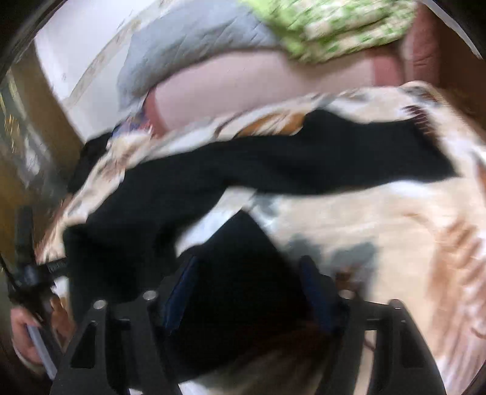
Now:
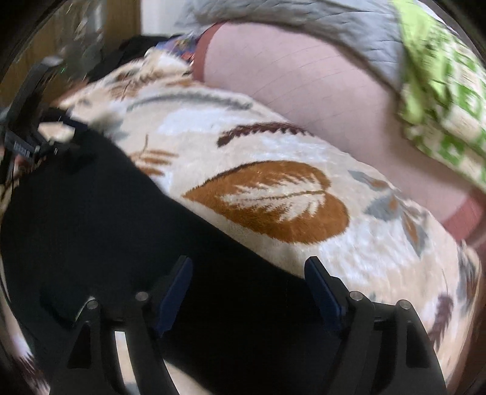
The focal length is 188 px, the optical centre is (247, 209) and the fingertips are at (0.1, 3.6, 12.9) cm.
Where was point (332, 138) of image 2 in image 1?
[274, 98]
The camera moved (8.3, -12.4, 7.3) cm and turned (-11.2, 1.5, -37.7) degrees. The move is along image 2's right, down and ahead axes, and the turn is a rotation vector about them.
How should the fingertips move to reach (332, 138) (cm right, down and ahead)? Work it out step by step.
Match in image 1: (274, 98)
Lens distortion: too large to triangulate
Depth ~ 28.1 cm
Right of the camera ~ 14.5 cm
Down from the camera ~ -12.1 cm
From the fingertips = (right, down, depth) - fingertips = (14.5, -12.1, 28.1) - (0.1, 3.6, 12.9) = (14.4, -15.7, 15.2) cm
Between the fingers? no
